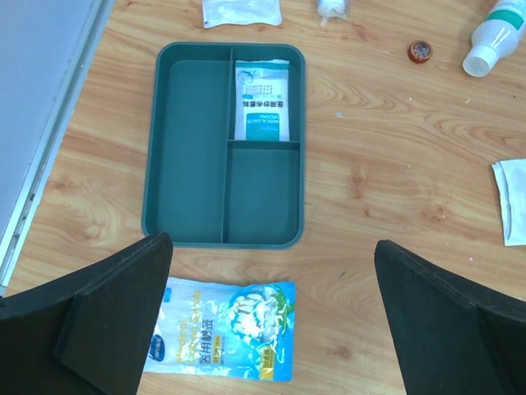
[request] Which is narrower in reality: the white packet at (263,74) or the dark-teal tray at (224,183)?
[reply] the white packet
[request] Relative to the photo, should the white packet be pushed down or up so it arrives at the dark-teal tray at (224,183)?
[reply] down
